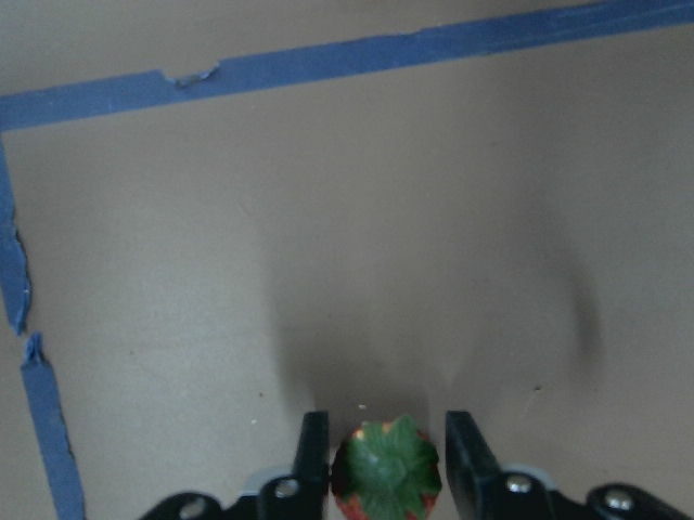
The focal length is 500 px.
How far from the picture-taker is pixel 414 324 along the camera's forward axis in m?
0.157

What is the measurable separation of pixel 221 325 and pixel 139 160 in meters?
0.055

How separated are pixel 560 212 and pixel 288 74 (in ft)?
0.302

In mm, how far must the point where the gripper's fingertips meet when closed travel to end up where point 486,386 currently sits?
36

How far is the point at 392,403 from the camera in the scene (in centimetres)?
16.0

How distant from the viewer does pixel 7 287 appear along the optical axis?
0.150m

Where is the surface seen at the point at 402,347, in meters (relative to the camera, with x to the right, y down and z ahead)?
(0.017, 0.027, 0.158)

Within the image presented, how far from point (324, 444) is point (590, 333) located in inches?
3.58

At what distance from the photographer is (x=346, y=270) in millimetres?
154

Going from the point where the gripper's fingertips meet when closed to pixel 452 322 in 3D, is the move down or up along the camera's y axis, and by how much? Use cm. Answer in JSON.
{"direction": "up", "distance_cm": 3.9}

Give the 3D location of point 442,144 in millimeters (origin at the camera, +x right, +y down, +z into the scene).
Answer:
(28, -35, 151)

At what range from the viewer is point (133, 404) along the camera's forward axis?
0.156 metres

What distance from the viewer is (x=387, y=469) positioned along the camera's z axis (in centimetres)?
13.8

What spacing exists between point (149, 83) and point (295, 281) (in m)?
0.072

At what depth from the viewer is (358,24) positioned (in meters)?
0.146

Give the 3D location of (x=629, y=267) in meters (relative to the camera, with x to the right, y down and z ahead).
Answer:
(0.088, 0.002, 0.158)

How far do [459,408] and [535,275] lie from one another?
0.049 meters

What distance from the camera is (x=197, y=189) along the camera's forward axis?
0.150 m

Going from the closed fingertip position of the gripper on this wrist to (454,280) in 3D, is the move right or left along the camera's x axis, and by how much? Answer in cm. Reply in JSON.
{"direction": "right", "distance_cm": 2.1}

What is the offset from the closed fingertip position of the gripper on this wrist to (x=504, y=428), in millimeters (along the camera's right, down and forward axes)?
(38, -4, 2)

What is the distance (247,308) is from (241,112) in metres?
0.059

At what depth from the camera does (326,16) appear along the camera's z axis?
0.146 metres
